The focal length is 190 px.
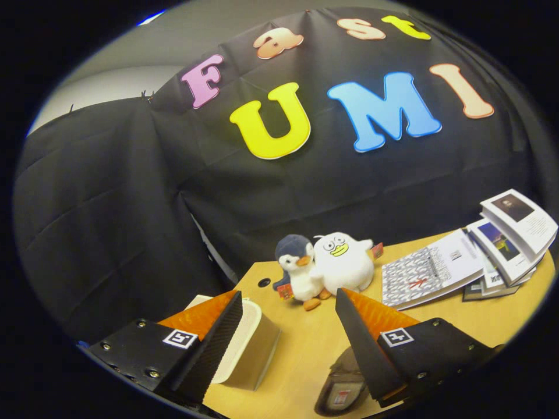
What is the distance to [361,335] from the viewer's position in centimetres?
7.4

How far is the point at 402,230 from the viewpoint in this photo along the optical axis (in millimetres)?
603

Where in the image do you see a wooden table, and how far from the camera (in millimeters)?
[303, 350], 322 millimeters

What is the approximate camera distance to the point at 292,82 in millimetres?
573

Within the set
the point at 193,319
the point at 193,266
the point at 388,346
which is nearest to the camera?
the point at 388,346

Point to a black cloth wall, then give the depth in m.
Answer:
[145, 220], 0.812 m

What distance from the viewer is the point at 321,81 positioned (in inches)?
20.80

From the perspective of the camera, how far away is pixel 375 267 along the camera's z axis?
1.618ft

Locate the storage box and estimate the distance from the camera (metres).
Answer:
(253, 350), 0.287 metres

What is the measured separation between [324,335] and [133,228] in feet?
3.126

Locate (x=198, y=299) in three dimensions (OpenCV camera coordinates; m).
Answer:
(-0.229, 0.282, 0.442)

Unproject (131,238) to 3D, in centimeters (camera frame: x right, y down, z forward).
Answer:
(-73.1, 15.4, 72.3)

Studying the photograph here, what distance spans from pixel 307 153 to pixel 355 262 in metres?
0.462

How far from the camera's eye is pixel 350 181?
0.632 metres

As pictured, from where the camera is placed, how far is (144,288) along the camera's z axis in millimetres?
683

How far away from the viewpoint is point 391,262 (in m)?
0.435

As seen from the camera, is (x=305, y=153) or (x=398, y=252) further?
(x=305, y=153)

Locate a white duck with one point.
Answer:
[343,262]

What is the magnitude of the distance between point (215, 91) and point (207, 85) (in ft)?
0.275

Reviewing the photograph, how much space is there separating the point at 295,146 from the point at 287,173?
12.0 centimetres

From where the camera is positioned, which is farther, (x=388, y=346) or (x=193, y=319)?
(x=193, y=319)

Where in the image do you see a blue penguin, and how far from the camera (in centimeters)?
(294, 267), 43.7 centimeters
